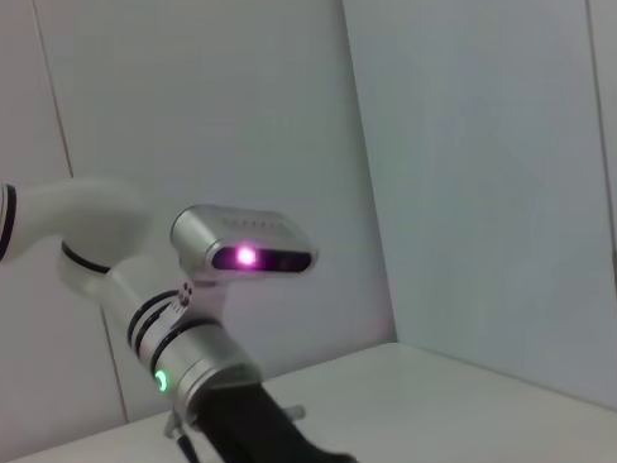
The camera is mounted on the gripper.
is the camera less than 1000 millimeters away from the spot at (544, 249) yes
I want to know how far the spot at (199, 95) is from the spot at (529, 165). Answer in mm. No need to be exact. 419 millimeters
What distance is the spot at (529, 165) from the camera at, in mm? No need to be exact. 747 millimeters
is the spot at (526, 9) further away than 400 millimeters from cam yes
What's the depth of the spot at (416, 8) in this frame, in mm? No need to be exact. 869 millimeters
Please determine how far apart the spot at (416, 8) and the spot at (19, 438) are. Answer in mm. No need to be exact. 673 millimeters
